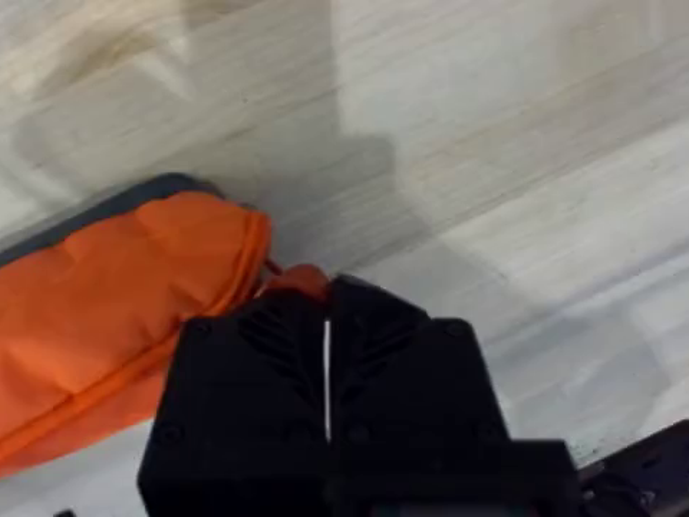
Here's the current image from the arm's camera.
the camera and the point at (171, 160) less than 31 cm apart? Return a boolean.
true
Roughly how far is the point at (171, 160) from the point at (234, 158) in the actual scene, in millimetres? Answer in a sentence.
The point at (171, 160) and the point at (234, 158) are 27 mm apart.
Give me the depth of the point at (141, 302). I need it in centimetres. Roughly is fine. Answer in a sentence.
The depth of the point at (141, 302) is 19 cm.
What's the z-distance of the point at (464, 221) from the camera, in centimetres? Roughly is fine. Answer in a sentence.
The z-distance from the camera to the point at (464, 221) is 28 cm.
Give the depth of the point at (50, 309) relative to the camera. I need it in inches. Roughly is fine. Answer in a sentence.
Seen from the camera, the point at (50, 309) lies at a depth of 7 in.
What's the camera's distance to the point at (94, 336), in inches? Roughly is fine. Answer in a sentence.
Measured from the camera, the point at (94, 336) is 7 in away.
